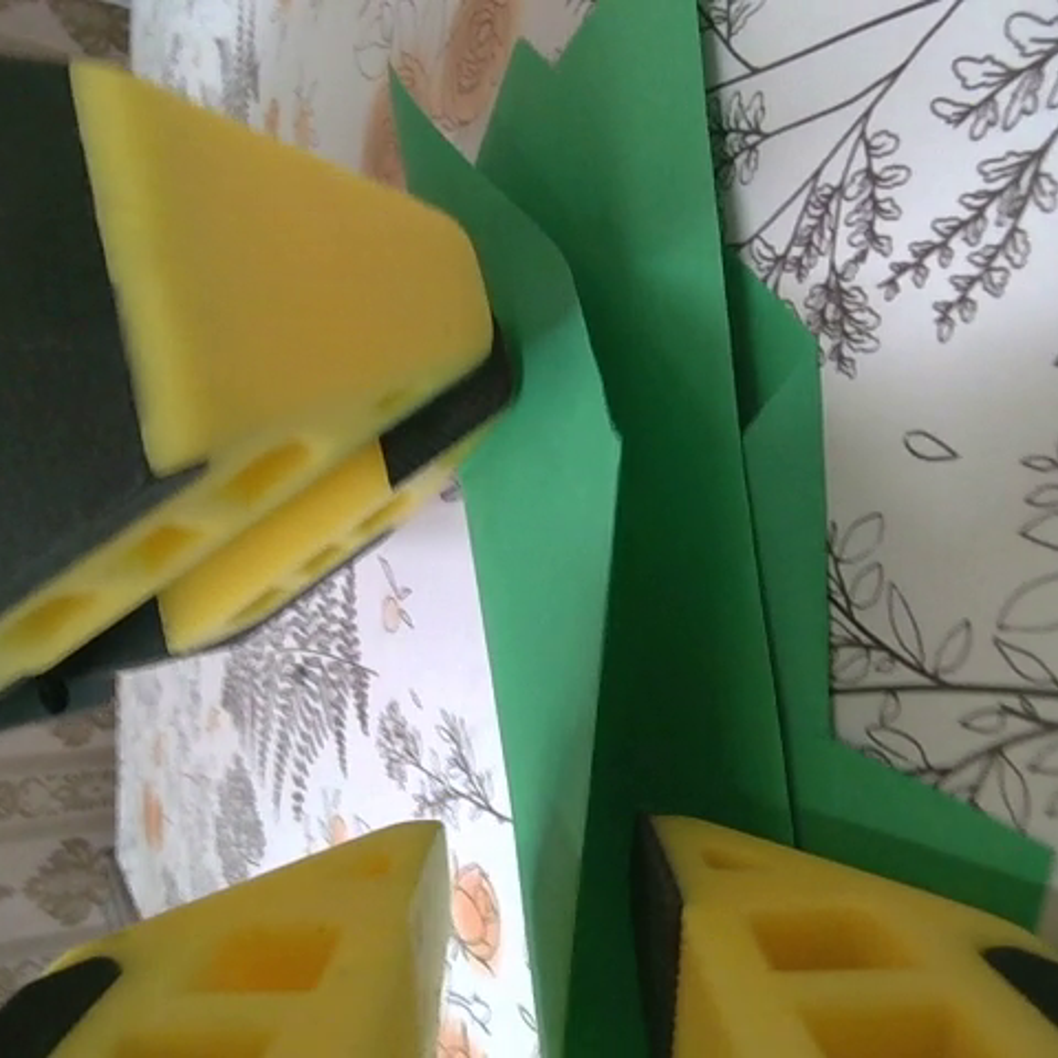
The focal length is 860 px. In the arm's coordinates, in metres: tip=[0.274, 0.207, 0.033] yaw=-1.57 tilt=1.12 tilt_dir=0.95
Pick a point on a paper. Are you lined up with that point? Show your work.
Paper: pixel (662, 441)
Spot straight below the gripper: (711, 827)
Offset right in the image ≈ -0.001 m
Offset up in the image ≈ 0.048 m
Image right, in the arm's axes = (cos(yaw), sin(yaw)) = (cos(-1.57), sin(-1.57)) = (0.001, -1.000)
Image up, in the arm's axes = (-sin(yaw), cos(yaw)) = (1.000, 0.001)
Move = offset right * image right + offset up * image up = -0.001 * (0.001, -1.000) + 0.048 * (1.000, 0.001) = (0.048, 0.001) m
New position = tip + move = (0.274, 0.207) + (0.048, 0.001) = (0.322, 0.208) m
Distance to move = sqrt(0.048^2 + 0.001^2) = 0.048 m
Lined up (within 0.02 m)? 0.048 >= 0.02, so no
